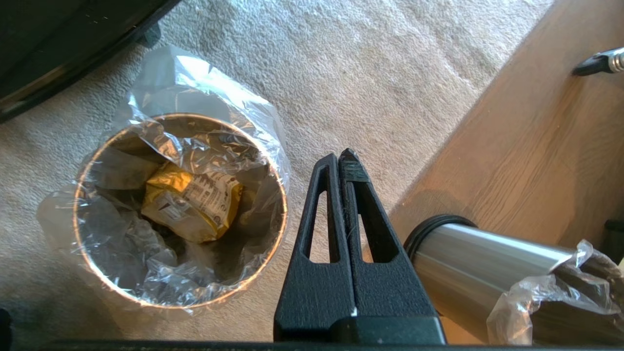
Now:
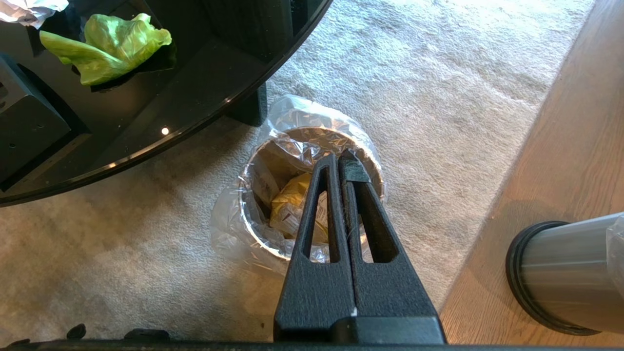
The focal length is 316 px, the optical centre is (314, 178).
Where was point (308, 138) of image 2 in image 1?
[193, 132]
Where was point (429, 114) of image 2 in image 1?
[370, 76]
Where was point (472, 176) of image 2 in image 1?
[396, 158]
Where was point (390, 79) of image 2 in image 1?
[335, 17]
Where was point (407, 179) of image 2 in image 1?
[328, 151]
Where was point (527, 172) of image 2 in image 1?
[448, 161]
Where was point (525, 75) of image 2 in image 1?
[480, 51]
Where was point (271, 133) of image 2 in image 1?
[133, 120]
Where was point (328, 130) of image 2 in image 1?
[225, 126]
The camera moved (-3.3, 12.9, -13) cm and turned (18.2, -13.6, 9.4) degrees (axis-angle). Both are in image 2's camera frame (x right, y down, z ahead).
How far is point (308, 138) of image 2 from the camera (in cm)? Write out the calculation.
Same point in image 1: (193, 132)
Lens distortion: small
Corrected for the turn = (193, 132) rotated by (-18.2, 13.6, -9.4) degrees = (275, 247)
Shift in y = 247 - 138 = 109 px
Pixels from centre = 247 - 178 = 69 px
Depth = (focal length × move down - pixels from centre × move ahead) / shift = (316 × 12.9 - 69 × (-13)) / 109 = (4076.4 - (-897)) / 109 = 4973.4 / 109 = 45.6 cm
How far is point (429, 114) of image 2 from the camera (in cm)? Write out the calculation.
Same point in image 1: (370, 76)
Lens distortion: small
Corrected for the turn = (370, 76) rotated by (-18.2, 13.6, -9.4) degrees = (437, 163)
Shift in y = 163 - 114 = 49 px
Pixels from centre = 163 - 178 = -15 px
Depth = (focal length × move down - pixels from centre × move ahead) / shift = (316 × 12.9 - (-15) × (-13)) / 49 = (4076.4 - 195) / 49 = 3881.4 / 49 = 79.2 cm
